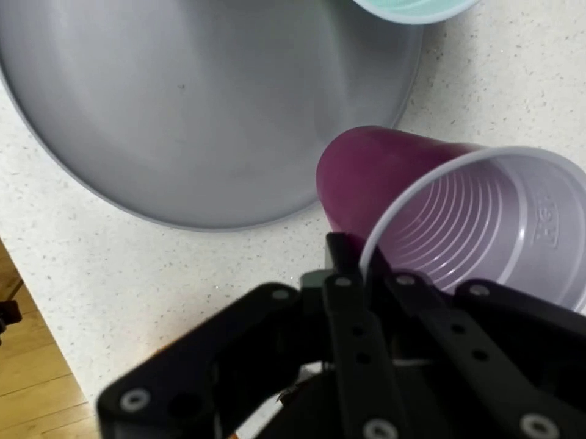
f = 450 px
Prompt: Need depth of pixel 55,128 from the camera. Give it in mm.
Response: 272 millimeters

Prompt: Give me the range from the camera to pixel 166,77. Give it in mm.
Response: 281 millimeters

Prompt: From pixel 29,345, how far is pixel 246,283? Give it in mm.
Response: 1200 millimeters

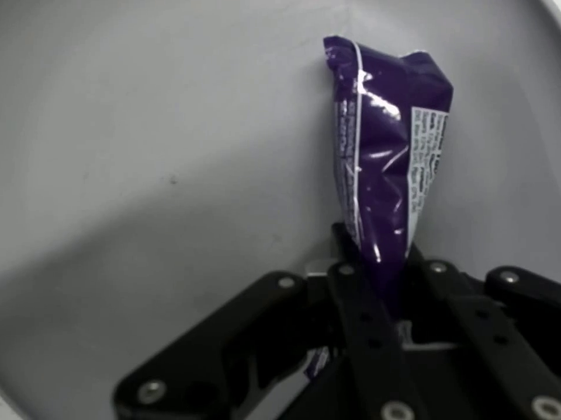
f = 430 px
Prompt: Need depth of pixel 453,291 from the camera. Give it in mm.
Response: 112 millimeters

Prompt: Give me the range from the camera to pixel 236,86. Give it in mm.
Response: 161 millimeters

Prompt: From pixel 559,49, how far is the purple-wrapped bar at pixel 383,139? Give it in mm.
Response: 79 millimeters

